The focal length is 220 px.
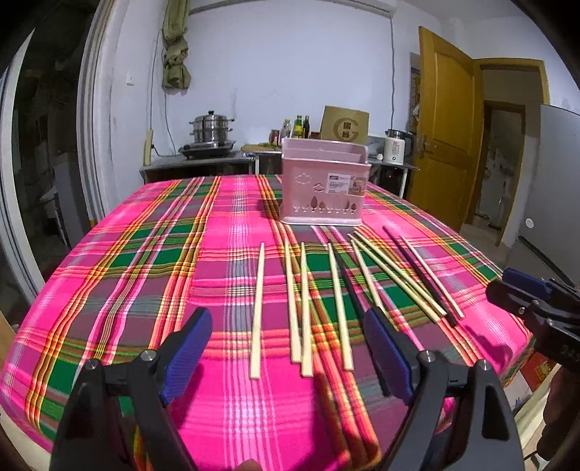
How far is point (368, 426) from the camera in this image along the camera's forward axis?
10.7cm

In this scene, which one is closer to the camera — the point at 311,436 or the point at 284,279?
the point at 311,436

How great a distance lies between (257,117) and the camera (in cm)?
148.0

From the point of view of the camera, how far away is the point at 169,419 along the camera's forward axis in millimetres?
43

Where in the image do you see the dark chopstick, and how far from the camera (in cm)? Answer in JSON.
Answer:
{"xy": [350, 286], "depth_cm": 23.5}

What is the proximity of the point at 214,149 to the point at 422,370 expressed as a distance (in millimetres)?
1363

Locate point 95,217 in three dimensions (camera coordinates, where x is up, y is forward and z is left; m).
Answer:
(0.179, 0.924, 1.098)

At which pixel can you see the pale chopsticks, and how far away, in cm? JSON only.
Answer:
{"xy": [258, 312], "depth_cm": 20.0}

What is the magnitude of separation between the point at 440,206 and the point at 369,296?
1.870 meters

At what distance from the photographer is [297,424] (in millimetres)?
112

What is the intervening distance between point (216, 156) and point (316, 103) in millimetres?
905

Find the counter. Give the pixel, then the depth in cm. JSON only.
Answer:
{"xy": [127, 290], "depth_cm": 20.6}

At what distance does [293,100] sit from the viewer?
4.695 ft

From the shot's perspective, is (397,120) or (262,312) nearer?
(262,312)

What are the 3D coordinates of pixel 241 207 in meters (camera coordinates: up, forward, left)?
(0.082, 0.434, 0.091)

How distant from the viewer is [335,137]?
1.207 m

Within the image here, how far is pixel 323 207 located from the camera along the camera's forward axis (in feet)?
1.208

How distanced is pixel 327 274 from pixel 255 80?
5.605 ft

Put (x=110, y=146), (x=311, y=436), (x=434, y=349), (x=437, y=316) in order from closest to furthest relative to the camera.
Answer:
1. (x=311, y=436)
2. (x=434, y=349)
3. (x=437, y=316)
4. (x=110, y=146)

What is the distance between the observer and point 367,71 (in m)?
1.308
